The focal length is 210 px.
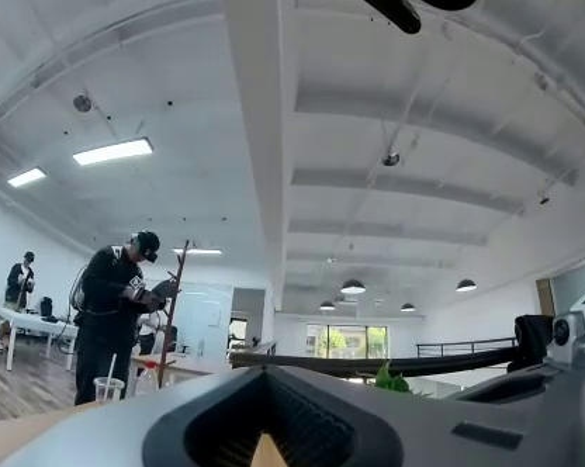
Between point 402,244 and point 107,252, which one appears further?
point 402,244

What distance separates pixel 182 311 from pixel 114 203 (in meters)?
3.38

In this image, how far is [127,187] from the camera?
3.75 metres

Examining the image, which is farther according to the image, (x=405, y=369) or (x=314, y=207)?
(x=314, y=207)

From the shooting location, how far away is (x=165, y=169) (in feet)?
11.39

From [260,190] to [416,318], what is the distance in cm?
794.1

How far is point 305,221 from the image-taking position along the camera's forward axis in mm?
5280

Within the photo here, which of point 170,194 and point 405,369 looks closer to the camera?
point 405,369

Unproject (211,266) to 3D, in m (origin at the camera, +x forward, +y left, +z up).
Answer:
(5.932, 2.390, -0.951)

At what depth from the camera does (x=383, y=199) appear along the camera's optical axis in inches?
172.21

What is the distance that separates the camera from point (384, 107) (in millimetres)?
2614

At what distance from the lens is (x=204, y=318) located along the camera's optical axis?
5.15 meters

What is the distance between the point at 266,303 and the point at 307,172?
3.67 metres

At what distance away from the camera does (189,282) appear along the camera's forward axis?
18.377 ft

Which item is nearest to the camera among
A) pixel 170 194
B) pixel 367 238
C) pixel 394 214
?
pixel 170 194

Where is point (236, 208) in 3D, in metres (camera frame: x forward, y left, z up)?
(4.719, 1.243, 0.576)

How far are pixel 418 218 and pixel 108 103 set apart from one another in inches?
248.69

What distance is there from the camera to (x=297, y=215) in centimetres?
501.3

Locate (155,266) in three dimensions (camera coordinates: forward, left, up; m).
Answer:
(5.579, 4.141, -0.915)

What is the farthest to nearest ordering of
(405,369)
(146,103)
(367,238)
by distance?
(367,238), (146,103), (405,369)

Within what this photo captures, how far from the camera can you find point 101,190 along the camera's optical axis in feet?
12.04

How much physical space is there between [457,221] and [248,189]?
5.11 meters

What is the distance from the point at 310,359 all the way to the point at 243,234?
5.22m
